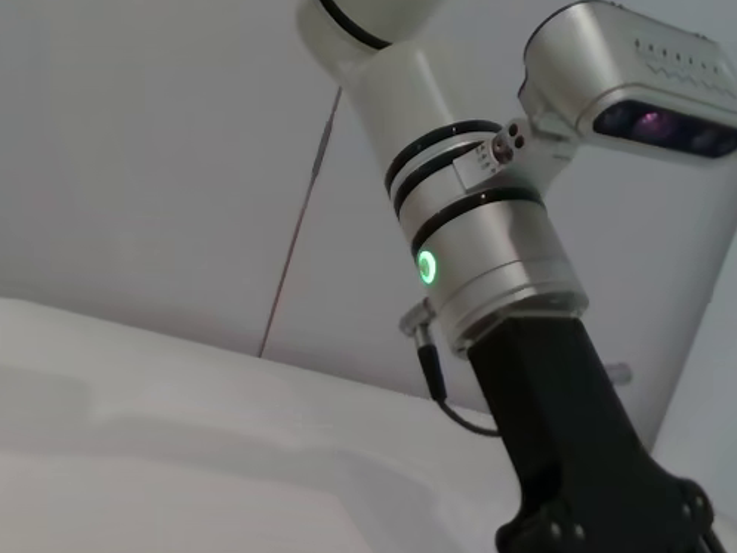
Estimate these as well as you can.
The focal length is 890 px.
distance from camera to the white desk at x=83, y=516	0.418 m.
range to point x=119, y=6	0.660 m.
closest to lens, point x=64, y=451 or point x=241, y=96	Point x=64, y=451.
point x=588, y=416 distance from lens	0.321 m.
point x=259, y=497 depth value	0.494 m.
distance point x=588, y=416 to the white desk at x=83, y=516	0.241 m.
